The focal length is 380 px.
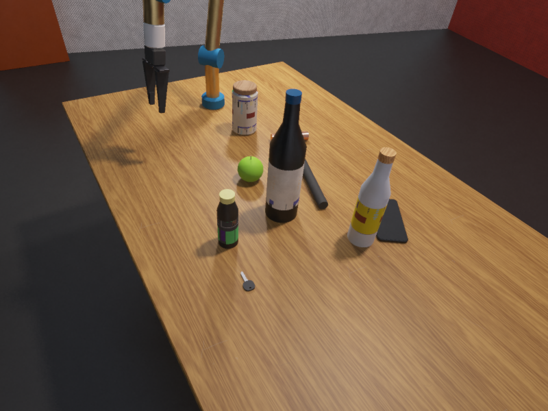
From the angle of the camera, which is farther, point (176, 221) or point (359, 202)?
point (176, 221)

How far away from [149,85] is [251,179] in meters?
0.33

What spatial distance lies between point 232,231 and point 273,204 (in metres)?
0.12

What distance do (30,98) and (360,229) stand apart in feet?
8.13

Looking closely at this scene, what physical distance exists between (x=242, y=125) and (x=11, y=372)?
3.404ft

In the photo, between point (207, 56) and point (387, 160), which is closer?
point (387, 160)

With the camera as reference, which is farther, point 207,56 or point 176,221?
point 207,56

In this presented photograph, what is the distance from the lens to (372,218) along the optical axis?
768 mm

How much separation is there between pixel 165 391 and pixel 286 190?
2.569 feet

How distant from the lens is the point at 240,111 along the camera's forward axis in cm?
107.3

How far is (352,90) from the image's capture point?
2.81 m

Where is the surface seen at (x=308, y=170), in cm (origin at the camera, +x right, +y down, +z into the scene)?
(9.0, -9.2, 98.2)

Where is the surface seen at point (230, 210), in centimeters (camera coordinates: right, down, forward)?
(-8.4, 1.0, 73.3)

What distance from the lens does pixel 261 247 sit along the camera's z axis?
31.83 inches

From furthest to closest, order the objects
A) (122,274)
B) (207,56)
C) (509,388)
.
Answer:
(122,274), (207,56), (509,388)

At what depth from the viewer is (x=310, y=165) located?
104.1 centimetres

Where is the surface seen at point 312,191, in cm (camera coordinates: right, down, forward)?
(9.5, -3.5, 93.1)

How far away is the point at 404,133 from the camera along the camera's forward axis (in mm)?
2395

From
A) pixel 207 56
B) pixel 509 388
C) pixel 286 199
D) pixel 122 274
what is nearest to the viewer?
pixel 509 388

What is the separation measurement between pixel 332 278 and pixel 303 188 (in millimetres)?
284

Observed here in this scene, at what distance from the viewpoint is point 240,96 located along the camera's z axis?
1045 millimetres

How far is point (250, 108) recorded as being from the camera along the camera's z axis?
1071mm

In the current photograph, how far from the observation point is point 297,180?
0.80m
